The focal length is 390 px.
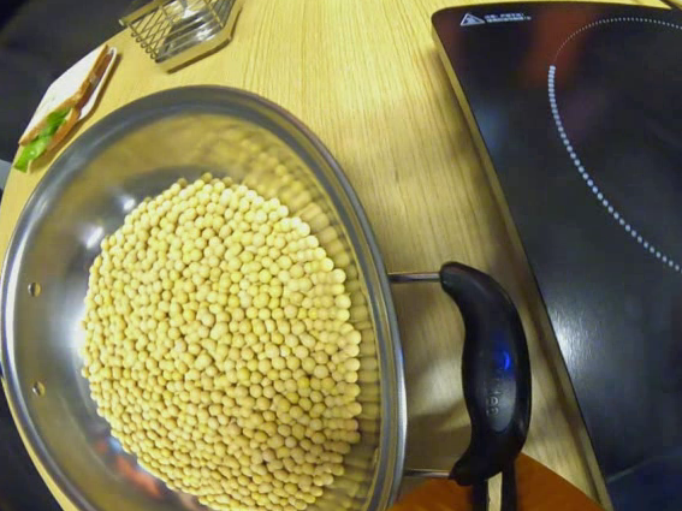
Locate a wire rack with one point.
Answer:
(183, 11)

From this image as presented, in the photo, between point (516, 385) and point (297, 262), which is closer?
point (516, 385)

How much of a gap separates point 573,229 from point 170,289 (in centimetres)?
20.2

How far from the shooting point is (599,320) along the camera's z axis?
11.2 centimetres

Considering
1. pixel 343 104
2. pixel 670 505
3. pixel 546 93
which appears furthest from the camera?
pixel 343 104

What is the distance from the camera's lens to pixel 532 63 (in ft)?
0.496

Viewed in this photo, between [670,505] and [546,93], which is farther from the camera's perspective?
[546,93]

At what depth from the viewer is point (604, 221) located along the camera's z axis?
12.0cm

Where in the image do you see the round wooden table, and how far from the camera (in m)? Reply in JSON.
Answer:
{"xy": [395, 70], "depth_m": 0.226}

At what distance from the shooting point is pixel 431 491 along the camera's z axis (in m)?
0.098

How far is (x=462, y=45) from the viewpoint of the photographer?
166 millimetres

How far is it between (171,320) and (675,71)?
1.025 feet

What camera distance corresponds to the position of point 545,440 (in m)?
0.142

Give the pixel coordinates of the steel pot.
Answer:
[81,237]

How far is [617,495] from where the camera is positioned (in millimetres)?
90

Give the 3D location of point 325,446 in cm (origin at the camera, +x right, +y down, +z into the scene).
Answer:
(-1.5, 9.9, 16.1)

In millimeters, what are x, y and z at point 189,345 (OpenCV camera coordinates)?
(-84, 50, 190)

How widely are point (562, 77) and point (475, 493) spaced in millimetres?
201

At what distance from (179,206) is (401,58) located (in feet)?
0.568

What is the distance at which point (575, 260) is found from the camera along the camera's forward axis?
121 millimetres
